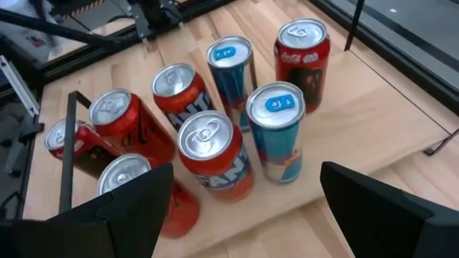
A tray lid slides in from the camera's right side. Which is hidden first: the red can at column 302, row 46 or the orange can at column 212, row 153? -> the red can
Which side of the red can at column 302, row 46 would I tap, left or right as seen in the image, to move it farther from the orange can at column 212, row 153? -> left
